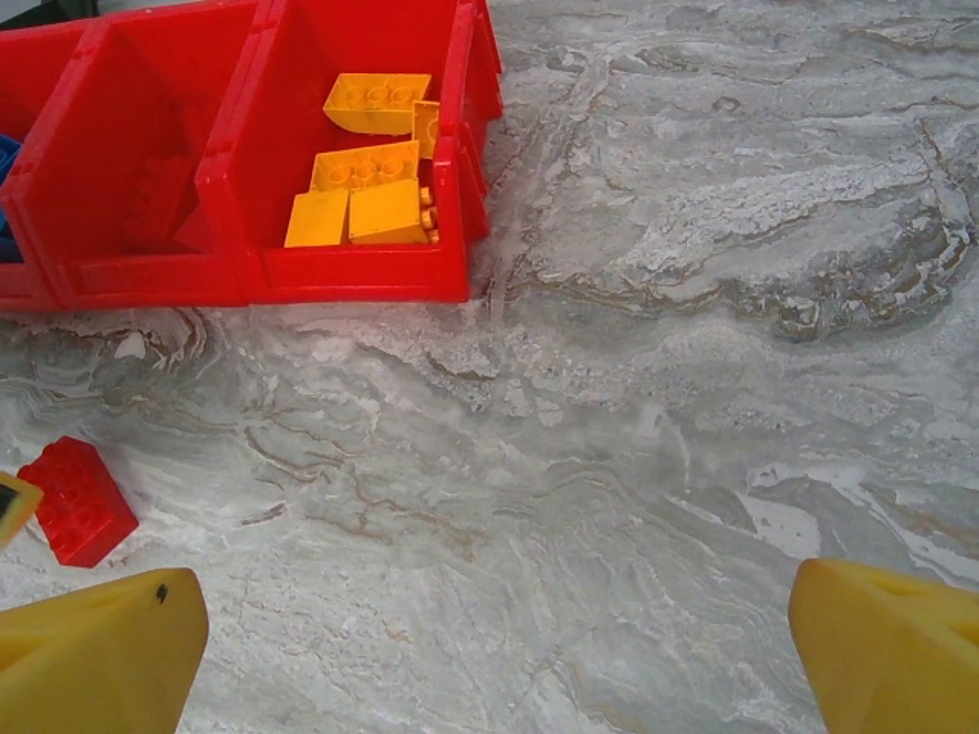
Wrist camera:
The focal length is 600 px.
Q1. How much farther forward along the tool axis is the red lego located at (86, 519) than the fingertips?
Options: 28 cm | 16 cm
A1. 16 cm

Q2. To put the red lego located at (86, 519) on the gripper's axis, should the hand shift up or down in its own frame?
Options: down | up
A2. down

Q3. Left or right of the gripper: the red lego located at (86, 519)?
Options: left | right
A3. left

